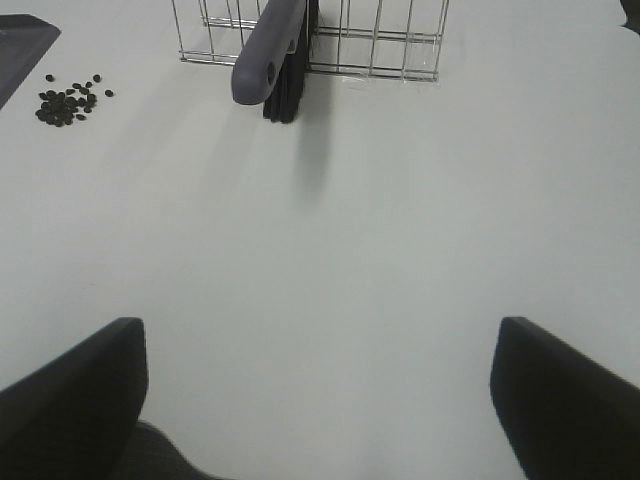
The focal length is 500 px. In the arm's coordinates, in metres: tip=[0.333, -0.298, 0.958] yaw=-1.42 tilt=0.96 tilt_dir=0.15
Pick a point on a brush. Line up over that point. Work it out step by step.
Brush: at (272, 55)
Where the gripper would land: below the picture
Offset right in the picture ≈ -0.030 m
Offset up in the picture ≈ 0.268 m
Picture right, in the arm's axes = (cos(yaw), sin(yaw)) = (cos(-1.42), sin(-1.42)) = (0.150, -0.989)
Picture up, in the arm's axes = (-sin(yaw), cos(yaw)) = (0.989, 0.150)
Move = offset right * picture right + offset up * picture up = -0.030 * (0.150, -0.989) + 0.268 * (0.989, 0.150) = (0.261, 0.070) m
New position = tip + move = (0.333, -0.298) + (0.261, 0.070) = (0.594, -0.228) m
Distance to move = sqrt(0.261^2 + 0.070^2) = 0.270 m
Lined up to begin with (within 0.02 m)? 0.270 >= 0.02, so no
